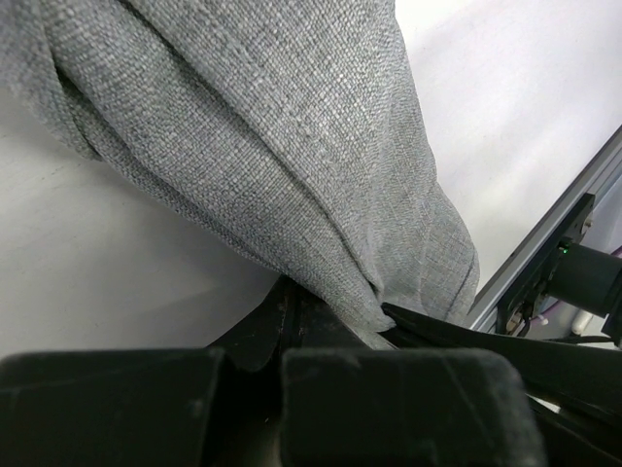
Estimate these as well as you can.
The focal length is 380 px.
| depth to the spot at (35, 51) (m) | 0.064 |
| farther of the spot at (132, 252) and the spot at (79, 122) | spot at (132, 252) |
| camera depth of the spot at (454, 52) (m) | 0.168 |
